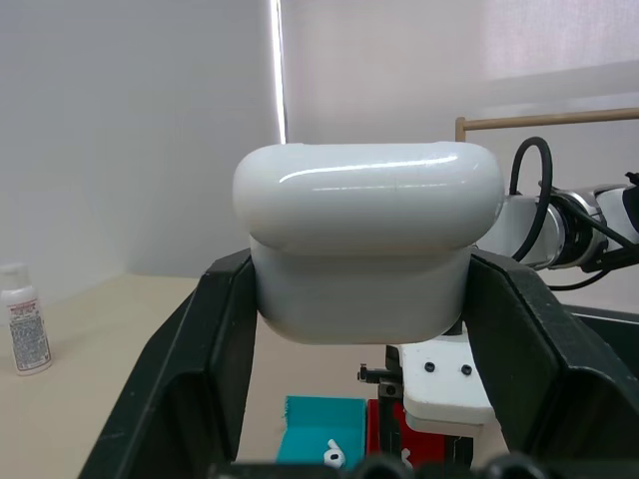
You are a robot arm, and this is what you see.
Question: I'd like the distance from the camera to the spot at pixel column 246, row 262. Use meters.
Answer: Relative to the camera, the spot at pixel column 246, row 262 sits at a depth of 0.089 meters.

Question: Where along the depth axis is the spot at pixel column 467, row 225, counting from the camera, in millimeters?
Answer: The camera sees the spot at pixel column 467, row 225 at a depth of 72 millimeters.

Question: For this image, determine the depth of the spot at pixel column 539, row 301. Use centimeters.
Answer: The camera sees the spot at pixel column 539, row 301 at a depth of 6.8 centimeters.

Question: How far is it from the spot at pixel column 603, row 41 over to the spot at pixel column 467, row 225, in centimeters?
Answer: In the real scene, the spot at pixel column 603, row 41 and the spot at pixel column 467, row 225 are separated by 112.8 centimeters, point to point.

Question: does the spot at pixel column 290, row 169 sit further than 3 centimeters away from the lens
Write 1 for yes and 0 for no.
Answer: 1

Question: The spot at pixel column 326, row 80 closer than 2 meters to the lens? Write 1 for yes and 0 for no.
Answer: 1

